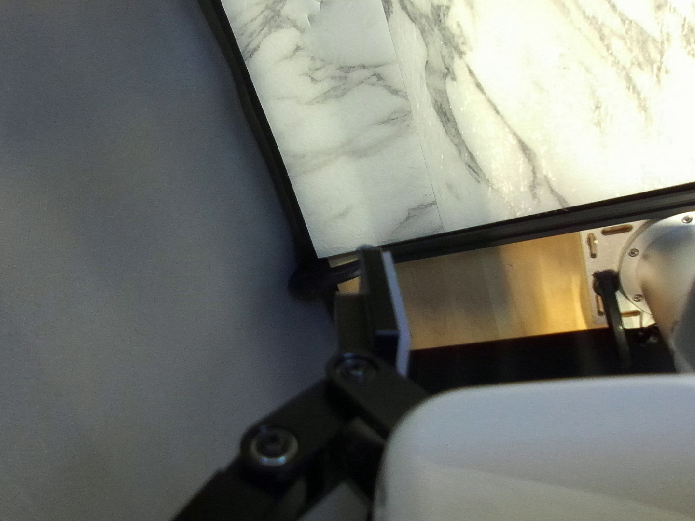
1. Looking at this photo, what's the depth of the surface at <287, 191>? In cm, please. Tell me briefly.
The estimated depth of the surface at <287, 191> from the camera is 61.2 cm.
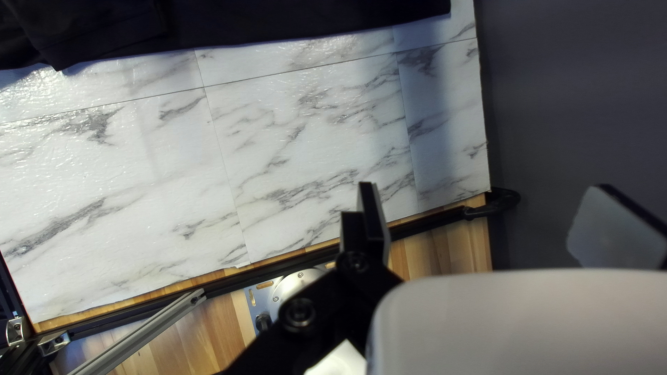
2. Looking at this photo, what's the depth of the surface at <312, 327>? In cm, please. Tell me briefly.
The estimated depth of the surface at <312, 327> from the camera is 9.3 cm.
